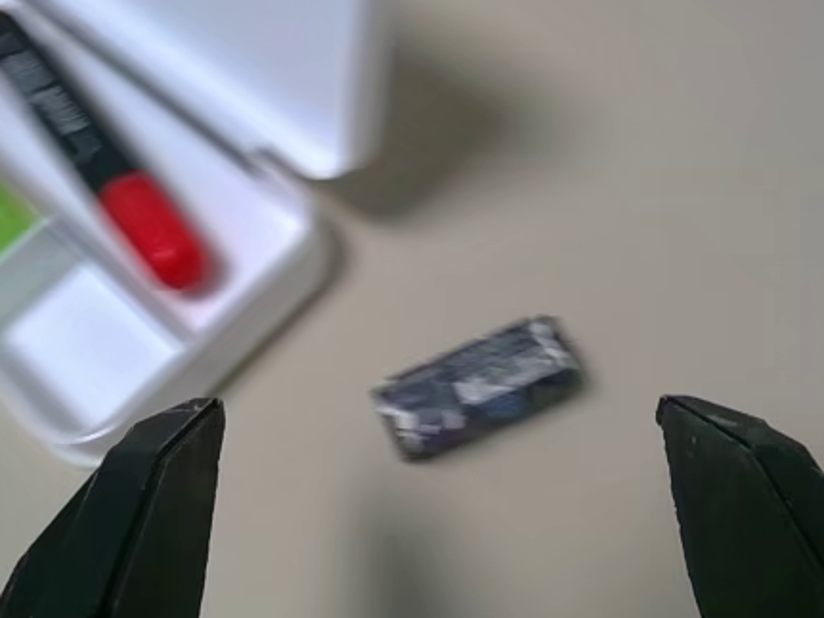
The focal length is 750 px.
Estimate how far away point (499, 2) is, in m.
0.22
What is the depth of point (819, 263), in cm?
17.4
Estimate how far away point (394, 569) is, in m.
0.16
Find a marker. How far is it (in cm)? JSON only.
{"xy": [125, 190], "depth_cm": 19.4}
